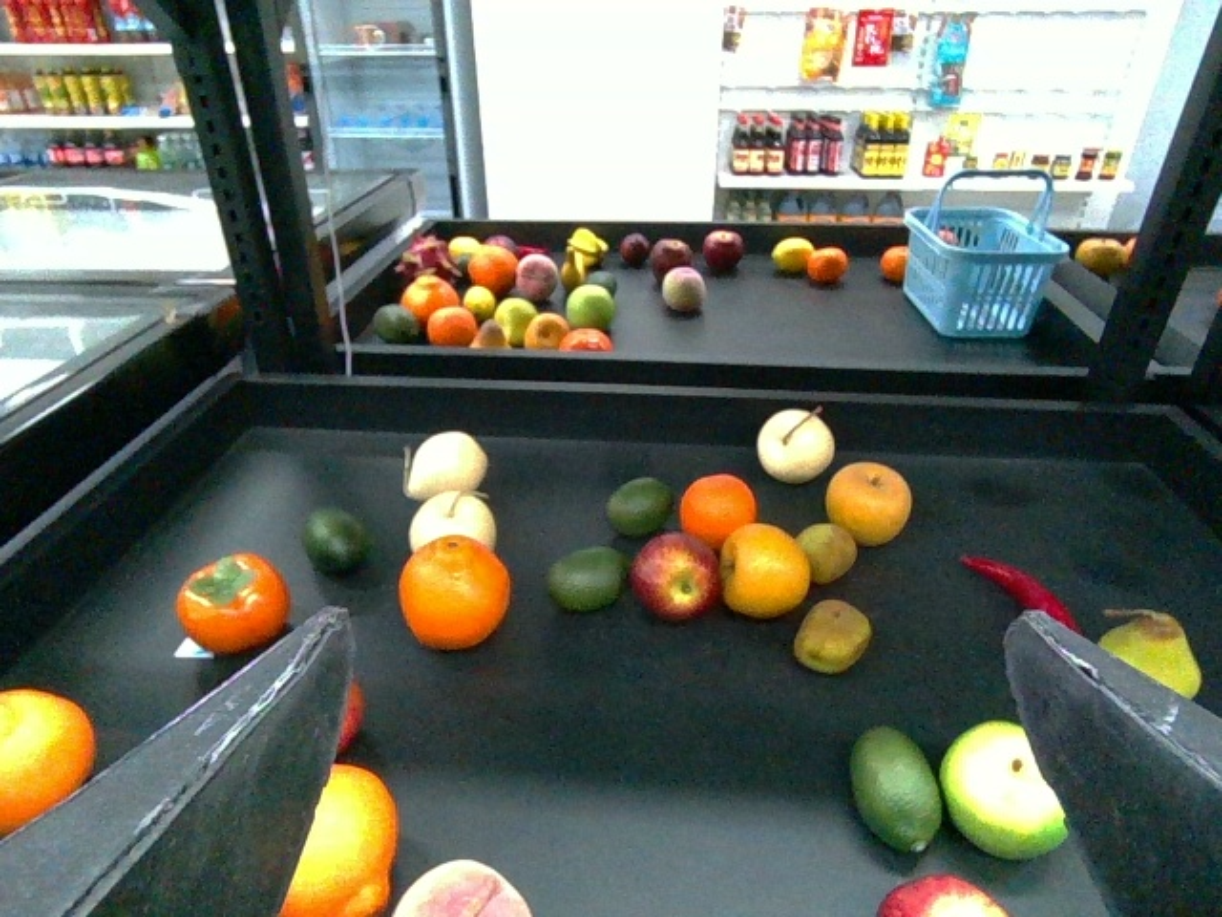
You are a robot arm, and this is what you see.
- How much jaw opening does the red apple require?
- Roughly 8 centimeters.
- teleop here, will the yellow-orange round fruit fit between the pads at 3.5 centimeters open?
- no
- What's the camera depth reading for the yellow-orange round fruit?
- Maybe 69 centimeters.
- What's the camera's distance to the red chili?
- 74 centimeters or so.
